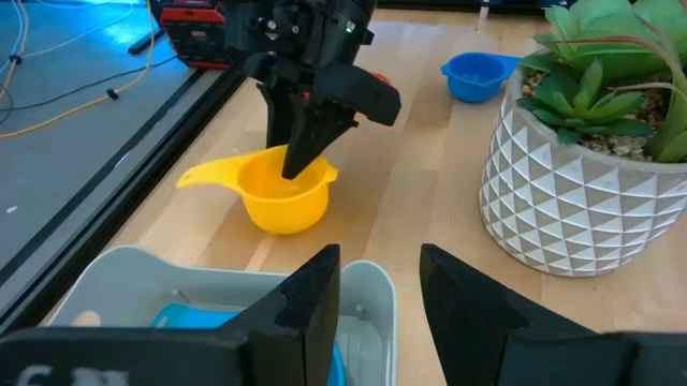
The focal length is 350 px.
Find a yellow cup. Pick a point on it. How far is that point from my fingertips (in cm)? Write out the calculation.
Where the fingertips would meet: at (378, 257), depth ≈ 11.0 cm
Yellow cup: at (284, 203), depth ≈ 28.1 cm
Forward = object depth - fingertip depth = 28.1 - 11.0 = 17.1 cm
Right of the fingertips ≈ -6.0 cm
Down from the fingertips ≈ -1.4 cm
Distance = √(forward² + right² + down²) = √(17.1² + (-6.0)² + (-1.4)²) = 18.2 cm
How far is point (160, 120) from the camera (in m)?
1.953
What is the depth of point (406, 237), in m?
0.306
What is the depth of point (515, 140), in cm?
21.9
